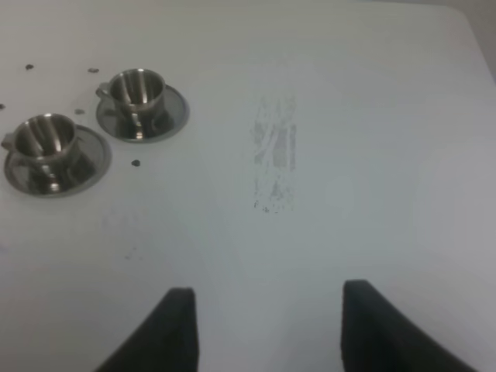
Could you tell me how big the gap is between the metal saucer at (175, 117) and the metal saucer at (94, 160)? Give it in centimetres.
1.0 centimetres
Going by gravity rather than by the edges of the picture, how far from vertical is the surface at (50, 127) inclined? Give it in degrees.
40°
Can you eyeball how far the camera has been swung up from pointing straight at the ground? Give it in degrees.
40°
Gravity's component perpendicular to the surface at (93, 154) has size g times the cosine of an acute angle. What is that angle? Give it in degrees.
33°
